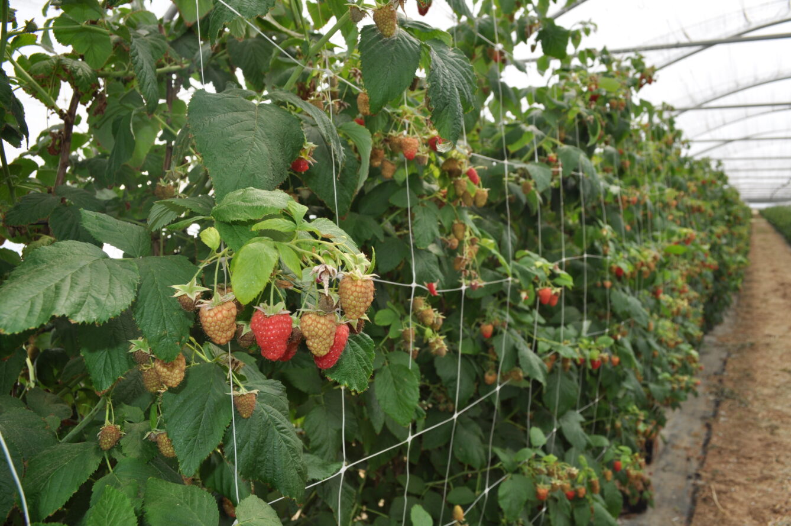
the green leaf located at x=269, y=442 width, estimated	4.5 cm
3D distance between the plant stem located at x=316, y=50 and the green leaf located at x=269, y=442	27.7 cm
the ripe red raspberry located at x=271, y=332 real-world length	2.7 cm
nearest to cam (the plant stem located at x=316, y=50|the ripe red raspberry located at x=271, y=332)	the ripe red raspberry
